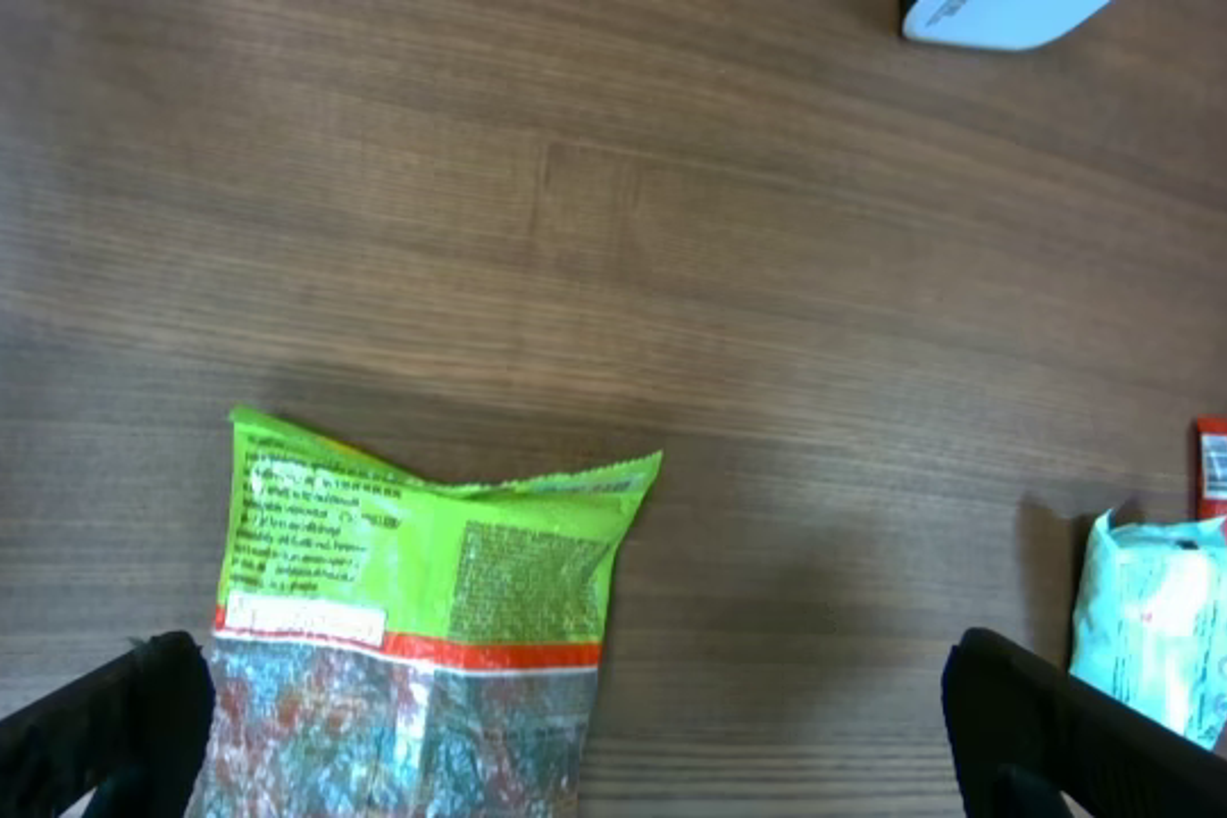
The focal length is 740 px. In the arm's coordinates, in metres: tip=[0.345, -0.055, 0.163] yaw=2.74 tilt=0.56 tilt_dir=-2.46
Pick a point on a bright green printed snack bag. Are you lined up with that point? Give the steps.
Bright green printed snack bag: pixel (414, 591)
Spot straight below the gripper: (448, 530)
Offset right in the picture: about -0.009 m
Offset up in the picture: about -0.019 m
Picture right, in the arm's axes = (cos(yaw), sin(yaw)) = (cos(2.74), sin(2.74)) = (-0.920, 0.391)
Picture up, in the arm's axes = (-sin(yaw), cos(yaw)) = (-0.391, -0.920)
Move = offset right * picture right + offset up * picture up = -0.009 * (-0.920, 0.391) + (-0.019) * (-0.391, -0.920) = (0.016, 0.014) m
Target = tip + move = (0.345, -0.055) + (0.016, 0.014) = (0.361, -0.041) m
Length of the move = sqrt(0.016^2 + 0.014^2) = 0.021 m
Lined up (within 0.02 m)? 0.021 >= 0.02, so no
